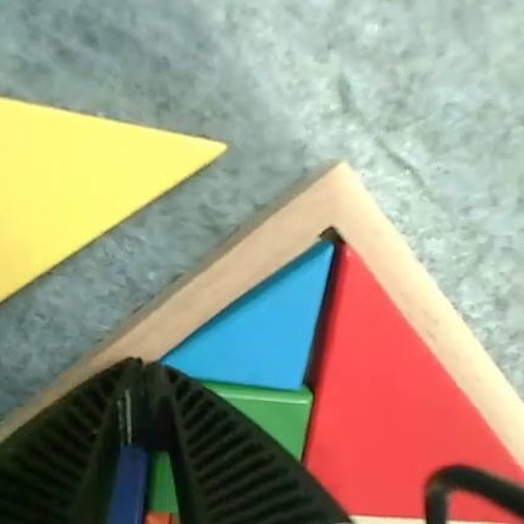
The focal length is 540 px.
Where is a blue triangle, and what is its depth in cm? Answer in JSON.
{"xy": [257, 343], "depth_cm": 12.0}
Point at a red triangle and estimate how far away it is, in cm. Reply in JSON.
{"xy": [393, 419], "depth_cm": 12.6}
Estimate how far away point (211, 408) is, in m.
0.107
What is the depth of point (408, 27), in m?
0.110
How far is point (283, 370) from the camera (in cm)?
12.2
